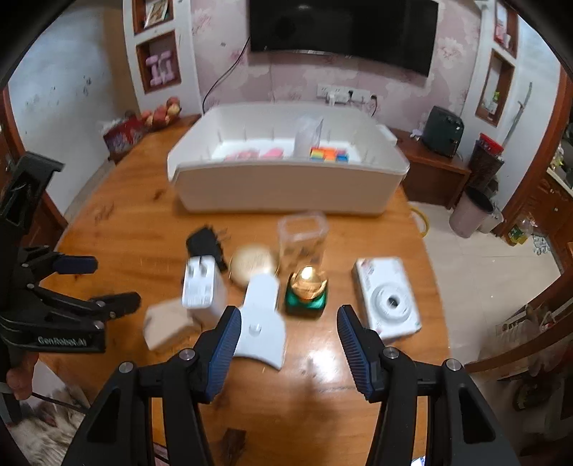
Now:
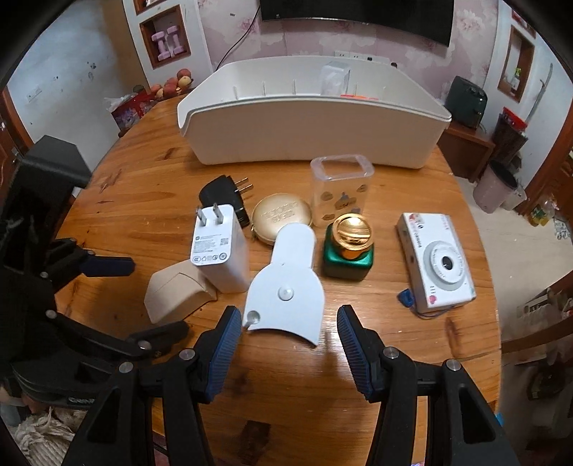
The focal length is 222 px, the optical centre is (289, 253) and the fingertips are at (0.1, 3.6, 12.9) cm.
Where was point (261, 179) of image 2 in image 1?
[238, 227]
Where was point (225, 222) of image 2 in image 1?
[208, 273]
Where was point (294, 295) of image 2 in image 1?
[261, 330]
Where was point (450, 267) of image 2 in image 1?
[396, 305]
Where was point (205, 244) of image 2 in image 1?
[193, 291]
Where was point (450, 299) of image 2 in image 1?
[394, 332]
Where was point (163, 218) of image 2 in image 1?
[154, 259]
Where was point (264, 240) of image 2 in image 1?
[239, 285]
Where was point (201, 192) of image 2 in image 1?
[187, 241]
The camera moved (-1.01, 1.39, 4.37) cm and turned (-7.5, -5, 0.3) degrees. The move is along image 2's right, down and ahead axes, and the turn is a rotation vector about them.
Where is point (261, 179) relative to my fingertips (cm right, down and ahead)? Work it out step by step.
Same point in image 1: (238, 227)
Lens distortion: too large to triangulate
Depth ≈ 23.2 cm
Right of the camera ≈ -3.1 cm
Down from the camera ≈ -8.1 cm
Offset = (right, down, depth) - fingertips = (-3.1, -8.1, 23.2) - (0.1, 3.6, 12.9) = (-3.2, -11.7, 10.3) cm
Between the fingers? no
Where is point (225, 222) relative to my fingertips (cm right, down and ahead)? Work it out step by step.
Same point in image 1: (208, 273)
Lens distortion: too large to triangulate
Depth ≈ 13.8 cm
Right of the camera = (x - centre x) * depth / focal length = (225 - 289) * 13.8 / 222 = -4.0 cm
Down from the camera = (y - centre y) * depth / focal length = (222 - 253) * 13.8 / 222 = -1.9 cm
Offset = (right, down, depth) - fingertips = (-4.0, -1.9, 13.8) - (0.1, 3.6, 12.9) = (-4.1, -5.5, 0.9) cm
Between the fingers? no
